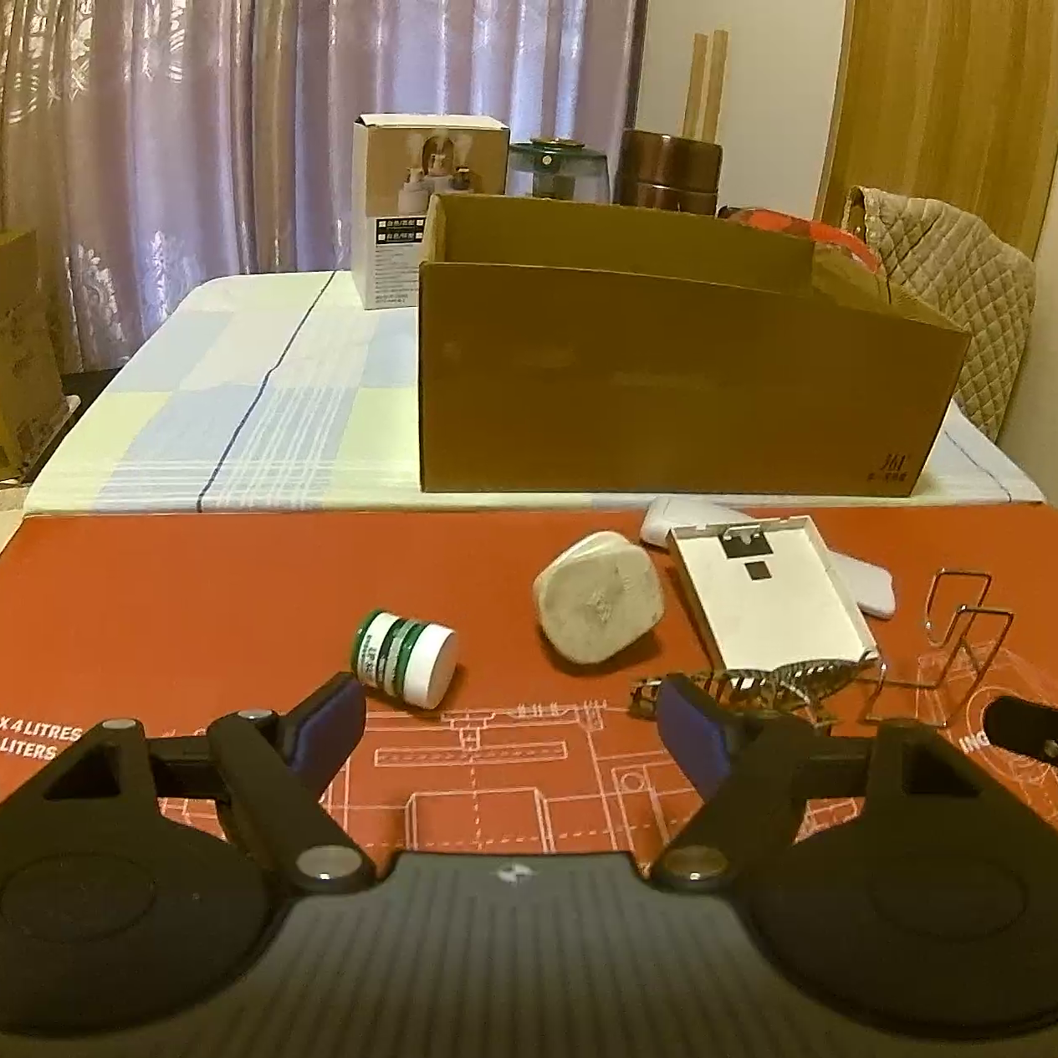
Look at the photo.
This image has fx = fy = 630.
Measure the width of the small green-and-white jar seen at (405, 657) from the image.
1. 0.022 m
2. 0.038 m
2.

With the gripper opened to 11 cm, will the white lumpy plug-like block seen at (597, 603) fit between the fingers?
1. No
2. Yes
2.

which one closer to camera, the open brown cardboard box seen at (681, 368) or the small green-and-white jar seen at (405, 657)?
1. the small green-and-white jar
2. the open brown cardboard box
1.

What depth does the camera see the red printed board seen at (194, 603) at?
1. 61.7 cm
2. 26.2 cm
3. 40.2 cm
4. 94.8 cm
2.

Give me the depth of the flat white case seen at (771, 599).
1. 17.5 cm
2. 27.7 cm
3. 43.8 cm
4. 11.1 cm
2.

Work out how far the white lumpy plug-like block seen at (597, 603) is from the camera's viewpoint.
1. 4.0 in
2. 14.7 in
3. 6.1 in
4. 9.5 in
4.

